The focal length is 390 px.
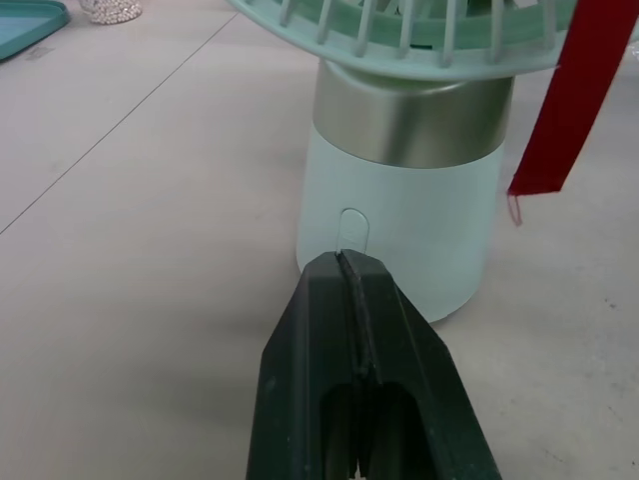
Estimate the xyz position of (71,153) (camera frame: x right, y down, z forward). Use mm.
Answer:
(-150, -52, 234)

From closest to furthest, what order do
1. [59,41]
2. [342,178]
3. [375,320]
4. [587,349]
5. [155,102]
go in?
[375,320] → [342,178] → [587,349] → [155,102] → [59,41]

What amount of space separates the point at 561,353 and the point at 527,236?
0.190 ft

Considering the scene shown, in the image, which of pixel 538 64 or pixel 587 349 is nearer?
pixel 538 64

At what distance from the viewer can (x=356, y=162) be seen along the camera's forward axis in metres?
0.111

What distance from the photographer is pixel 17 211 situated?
0.656 feet

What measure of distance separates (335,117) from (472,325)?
0.092 m

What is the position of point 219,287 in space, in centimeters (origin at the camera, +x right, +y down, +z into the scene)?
(-4.2, 2.0, 16.2)

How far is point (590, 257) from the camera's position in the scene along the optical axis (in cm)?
16.8

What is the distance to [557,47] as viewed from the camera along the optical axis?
7.2 centimetres

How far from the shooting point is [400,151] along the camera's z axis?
0.105 metres

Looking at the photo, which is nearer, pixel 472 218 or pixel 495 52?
pixel 495 52

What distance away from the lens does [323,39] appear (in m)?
0.080

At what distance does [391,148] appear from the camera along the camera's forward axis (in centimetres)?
10.5

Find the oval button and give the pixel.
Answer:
(351, 227)

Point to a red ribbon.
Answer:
(578, 101)

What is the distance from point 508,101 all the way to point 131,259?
6.28 inches

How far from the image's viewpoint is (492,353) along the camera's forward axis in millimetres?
139

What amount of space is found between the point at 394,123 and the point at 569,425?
10.8 centimetres
